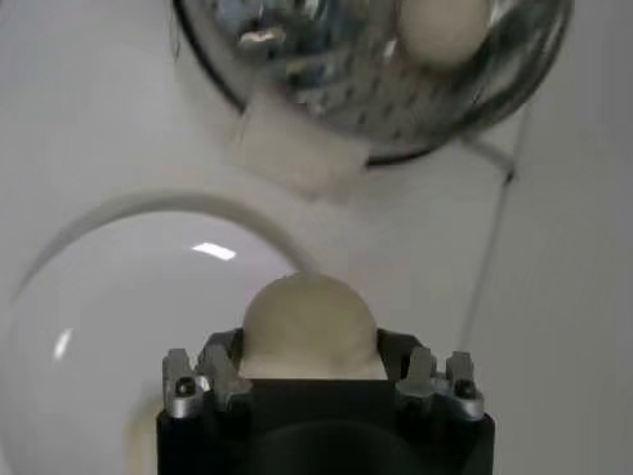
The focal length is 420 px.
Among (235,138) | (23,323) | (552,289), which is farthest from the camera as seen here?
(552,289)

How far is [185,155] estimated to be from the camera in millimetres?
447

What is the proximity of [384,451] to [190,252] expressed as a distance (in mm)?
346

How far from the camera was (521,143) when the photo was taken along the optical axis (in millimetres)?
608

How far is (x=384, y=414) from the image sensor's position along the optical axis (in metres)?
0.15

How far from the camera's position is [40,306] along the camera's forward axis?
0.39 metres

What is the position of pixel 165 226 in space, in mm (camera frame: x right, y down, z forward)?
(-154, -11, 420)

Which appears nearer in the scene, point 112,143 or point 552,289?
point 112,143

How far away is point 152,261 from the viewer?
0.42 m

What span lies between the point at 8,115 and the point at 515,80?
0.46 meters

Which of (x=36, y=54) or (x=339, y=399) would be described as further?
(x=36, y=54)

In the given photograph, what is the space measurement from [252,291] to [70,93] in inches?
10.79

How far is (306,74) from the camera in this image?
0.34m

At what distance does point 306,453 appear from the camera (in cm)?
12.3

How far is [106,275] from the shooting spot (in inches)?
16.21

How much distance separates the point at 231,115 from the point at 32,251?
24.6 centimetres

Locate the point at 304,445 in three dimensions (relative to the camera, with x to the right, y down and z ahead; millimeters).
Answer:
(-4, 63, 126)

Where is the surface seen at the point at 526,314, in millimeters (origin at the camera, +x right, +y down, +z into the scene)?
(284, 104, 588)

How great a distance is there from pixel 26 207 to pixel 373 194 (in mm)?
378

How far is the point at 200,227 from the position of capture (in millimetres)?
435

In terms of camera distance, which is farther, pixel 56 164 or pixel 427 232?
pixel 427 232

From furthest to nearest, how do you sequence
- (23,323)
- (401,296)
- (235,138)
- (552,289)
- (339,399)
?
(552,289)
(401,296)
(235,138)
(23,323)
(339,399)

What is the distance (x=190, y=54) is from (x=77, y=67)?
114mm
